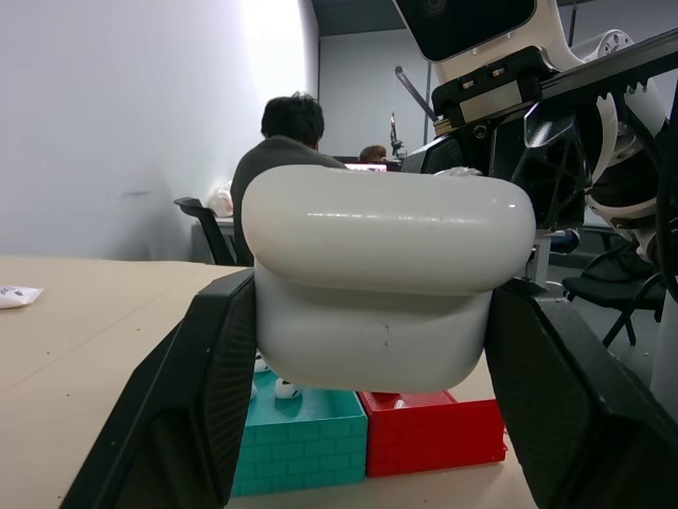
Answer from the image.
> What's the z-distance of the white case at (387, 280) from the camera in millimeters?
roughly 76 mm
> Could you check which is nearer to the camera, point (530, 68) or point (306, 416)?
point (530, 68)
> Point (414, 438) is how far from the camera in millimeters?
roughly 219 mm
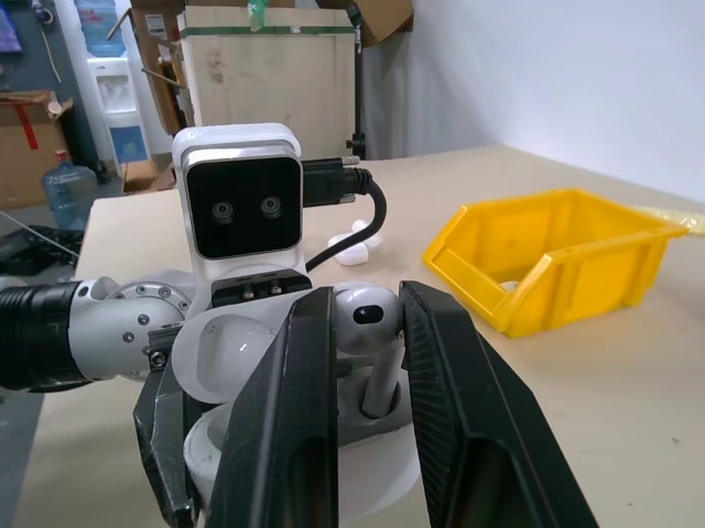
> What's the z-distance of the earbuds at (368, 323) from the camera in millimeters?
roughly 93 mm
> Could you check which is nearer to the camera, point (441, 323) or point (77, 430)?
point (441, 323)
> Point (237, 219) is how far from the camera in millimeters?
roughly 153 mm
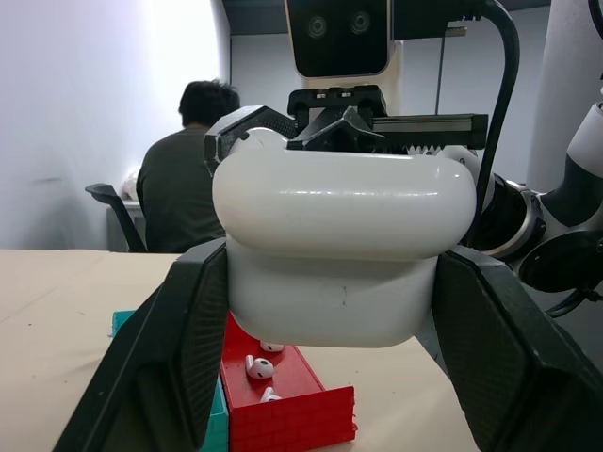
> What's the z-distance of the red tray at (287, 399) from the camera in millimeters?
roughly 224 mm
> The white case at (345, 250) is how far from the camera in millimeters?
roughly 78 mm
